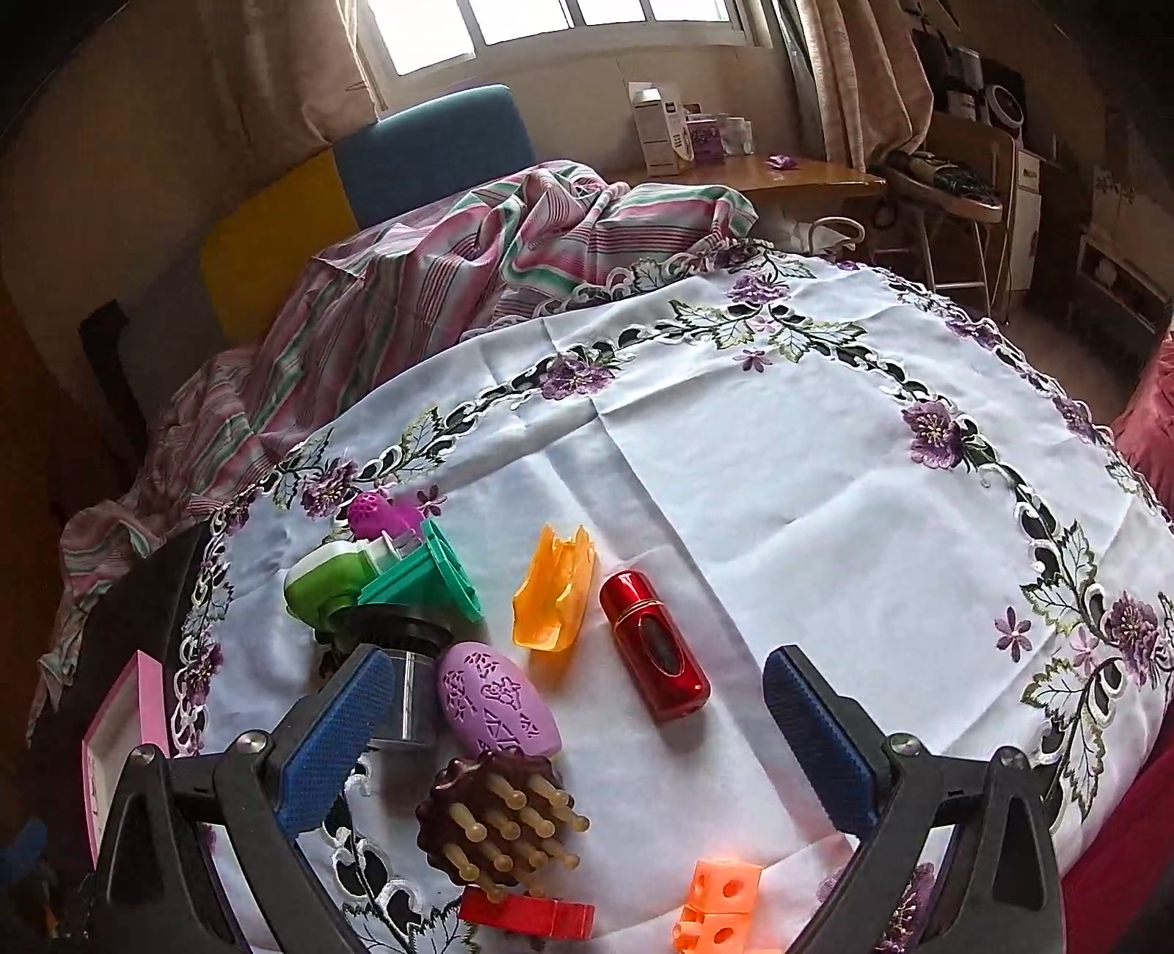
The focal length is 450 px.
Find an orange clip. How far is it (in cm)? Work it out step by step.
Location: (555, 591)
Opposite edges: (522, 584), (587, 603)
Apparent size = sqrt((587 - 522)^2 + (603 - 584)^2) = 68 px
Actual size ≈ 3.3 cm
Depth = focal length * actual size / apparent size = 450 * 3.3 / 68 = 21.8 cm
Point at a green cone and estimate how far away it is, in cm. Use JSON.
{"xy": [434, 577], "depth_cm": 23.0}
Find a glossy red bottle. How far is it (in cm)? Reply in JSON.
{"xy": [655, 644], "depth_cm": 18.4}
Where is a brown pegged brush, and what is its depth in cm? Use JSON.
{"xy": [500, 812], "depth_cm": 13.4}
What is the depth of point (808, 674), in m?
0.087
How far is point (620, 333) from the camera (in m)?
0.383
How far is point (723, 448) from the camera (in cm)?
27.4
